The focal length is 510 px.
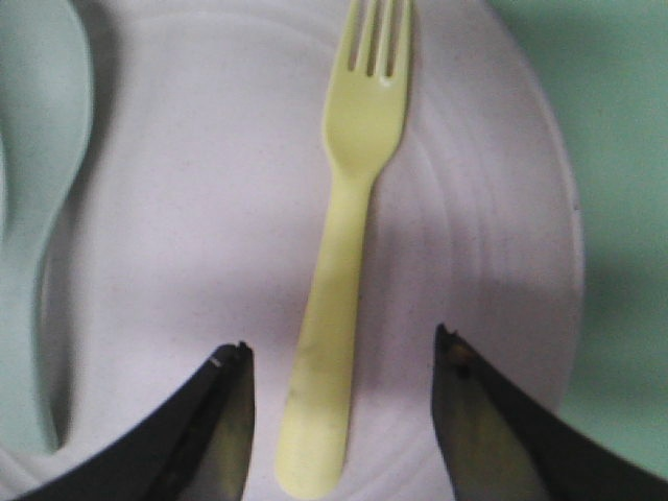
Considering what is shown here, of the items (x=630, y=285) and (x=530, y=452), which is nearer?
(x=530, y=452)

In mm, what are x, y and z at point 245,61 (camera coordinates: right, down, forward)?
(-28, -59, 171)

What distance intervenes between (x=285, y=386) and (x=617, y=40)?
0.157m

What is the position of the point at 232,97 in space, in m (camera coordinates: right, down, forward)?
(-0.033, -0.047, 0.171)

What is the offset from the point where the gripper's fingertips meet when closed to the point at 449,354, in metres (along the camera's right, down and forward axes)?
(0.020, -0.009, -0.015)

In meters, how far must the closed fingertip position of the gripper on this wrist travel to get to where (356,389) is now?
0.060

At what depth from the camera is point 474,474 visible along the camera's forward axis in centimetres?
8.8

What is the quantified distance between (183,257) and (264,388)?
0.052 meters

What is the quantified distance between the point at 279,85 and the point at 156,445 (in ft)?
0.412

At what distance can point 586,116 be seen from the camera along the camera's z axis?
0.555 ft

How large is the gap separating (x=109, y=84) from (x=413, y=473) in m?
0.164

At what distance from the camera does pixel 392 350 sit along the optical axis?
0.172 meters

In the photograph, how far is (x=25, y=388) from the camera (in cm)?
16.5

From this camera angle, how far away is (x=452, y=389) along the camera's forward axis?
0.324ft

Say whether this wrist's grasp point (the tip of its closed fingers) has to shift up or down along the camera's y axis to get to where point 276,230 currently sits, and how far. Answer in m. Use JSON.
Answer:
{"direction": "up", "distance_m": 0.035}

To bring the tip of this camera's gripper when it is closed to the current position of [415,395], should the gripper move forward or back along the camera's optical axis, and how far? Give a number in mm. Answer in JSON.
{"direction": "forward", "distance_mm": 56}

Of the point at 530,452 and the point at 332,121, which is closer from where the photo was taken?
the point at 530,452

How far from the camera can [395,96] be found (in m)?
0.159

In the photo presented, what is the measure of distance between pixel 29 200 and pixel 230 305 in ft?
0.247

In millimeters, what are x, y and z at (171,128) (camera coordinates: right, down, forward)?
(-53, -36, 172)

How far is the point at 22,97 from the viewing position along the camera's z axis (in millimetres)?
168

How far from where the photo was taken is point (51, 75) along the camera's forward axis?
0.165m

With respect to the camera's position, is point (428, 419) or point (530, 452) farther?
point (428, 419)

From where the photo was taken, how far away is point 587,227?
171 millimetres
